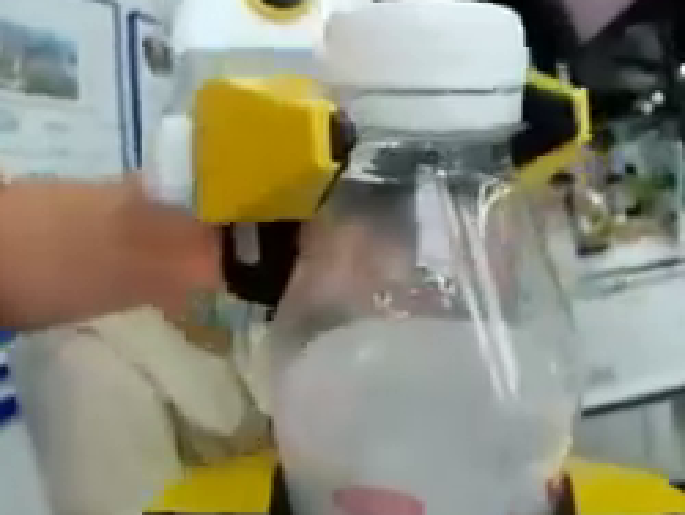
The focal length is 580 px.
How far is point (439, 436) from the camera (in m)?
0.08
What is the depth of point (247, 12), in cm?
18.6
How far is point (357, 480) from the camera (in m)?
0.08
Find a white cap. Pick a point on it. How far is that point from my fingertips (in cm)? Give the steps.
Where the fingertips would meet: at (465, 449), depth ≈ 12.8 cm
White cap: at (423, 64), depth ≈ 7.7 cm
Ahead = object depth − fingertip depth = 7.7 − 12.8 = -5.1 cm
Right of the fingertips ≈ -1.0 cm
Down from the fingertips ≈ -7.5 cm
Distance = √(ahead² + right² + down²) = √((-5.1)² + (-1.0)² + (-7.5)²) = 9.1 cm
